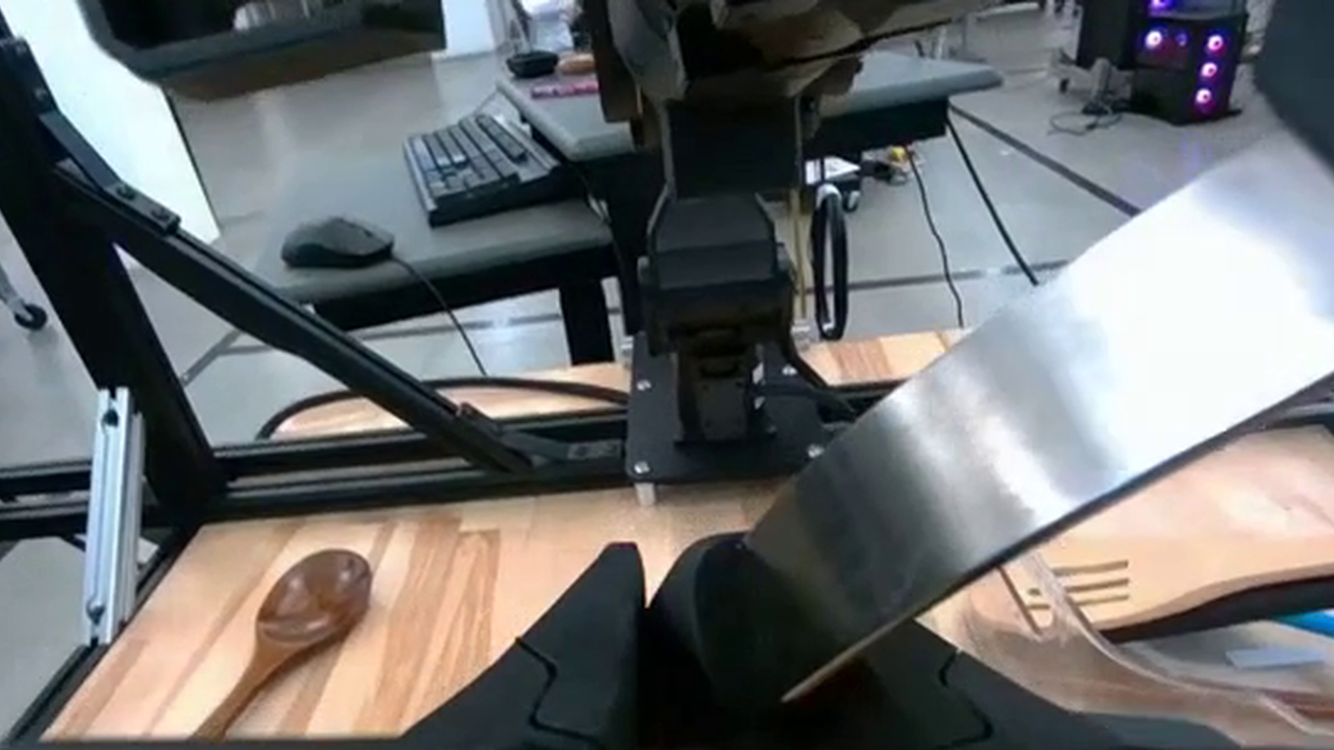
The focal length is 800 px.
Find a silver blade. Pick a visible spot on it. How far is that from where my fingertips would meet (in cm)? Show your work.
Where the fingertips would meet: at (716, 580), depth: about 10.9 cm
Silver blade: at (1234, 297), depth: about 5.4 cm
Ahead = object depth - fingertip depth = 5.4 - 10.9 = -5.5 cm
Right of the fingertips: about 3.0 cm
Down from the fingertips: about -2.8 cm
Straight-line distance = sqrt(ahead^2 + right^2 + down^2) = sqrt((-5.5)^2 + 3.0^2 + (-2.8)^2) = 6.9 cm
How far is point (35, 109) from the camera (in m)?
0.41
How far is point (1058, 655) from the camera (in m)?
0.36
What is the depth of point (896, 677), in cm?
6.9
